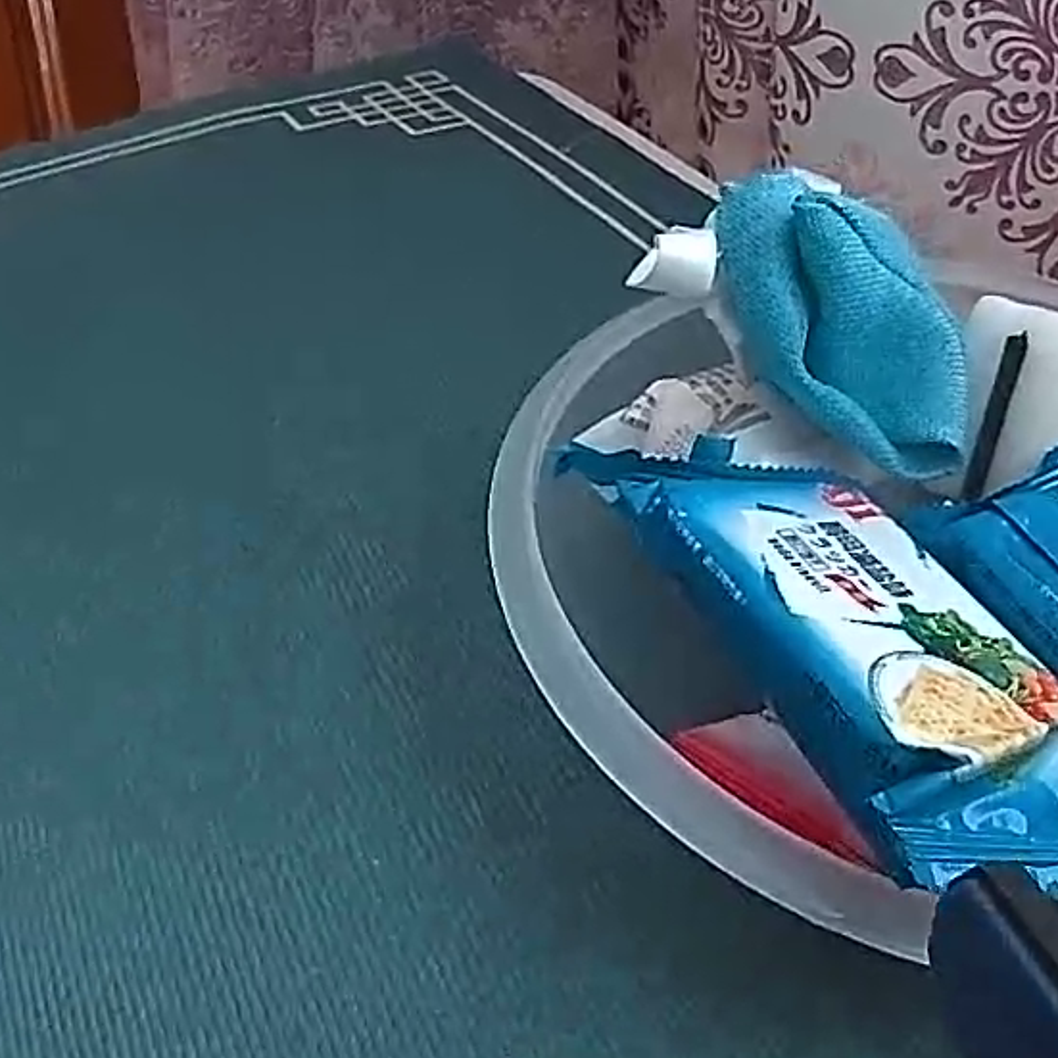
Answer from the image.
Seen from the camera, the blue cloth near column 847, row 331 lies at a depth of 0.209 m.
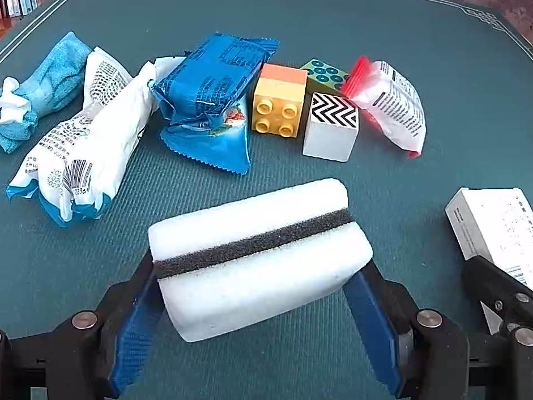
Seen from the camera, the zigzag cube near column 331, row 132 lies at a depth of 0.208 m.
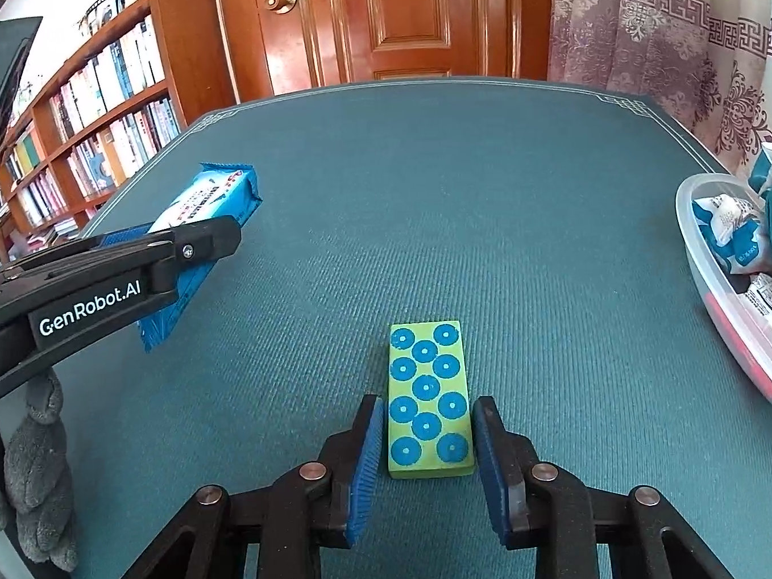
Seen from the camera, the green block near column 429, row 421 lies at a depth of 0.115 m.
